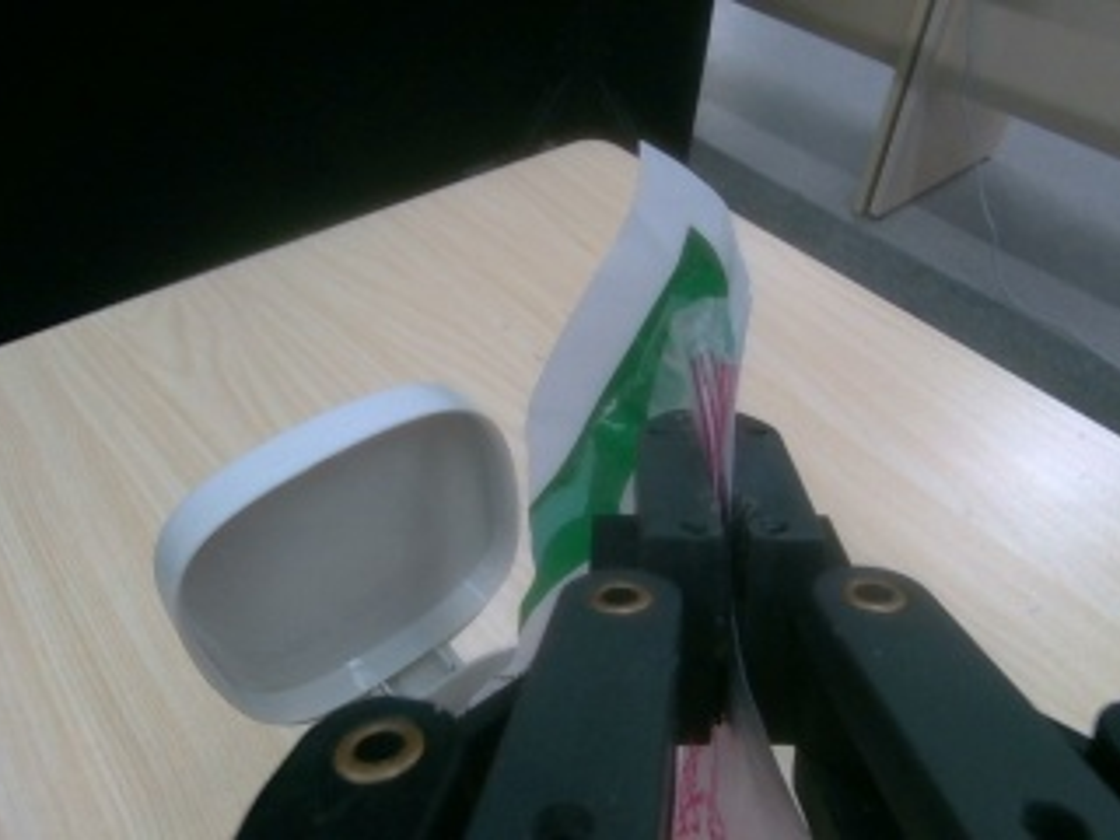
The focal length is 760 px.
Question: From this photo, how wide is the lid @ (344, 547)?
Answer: Roughly 75mm.

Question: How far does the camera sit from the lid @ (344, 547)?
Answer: I'd say 161mm.

